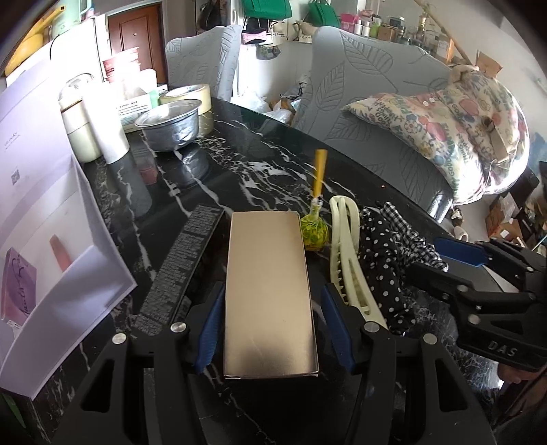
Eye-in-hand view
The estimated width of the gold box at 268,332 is 1.5 inches.
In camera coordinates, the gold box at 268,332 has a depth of 3.2 inches.
